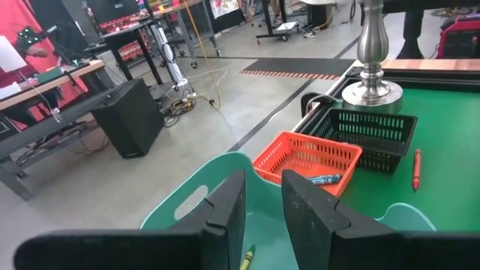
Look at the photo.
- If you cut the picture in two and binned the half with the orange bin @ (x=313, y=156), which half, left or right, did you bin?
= right
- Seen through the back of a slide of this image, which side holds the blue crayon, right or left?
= left
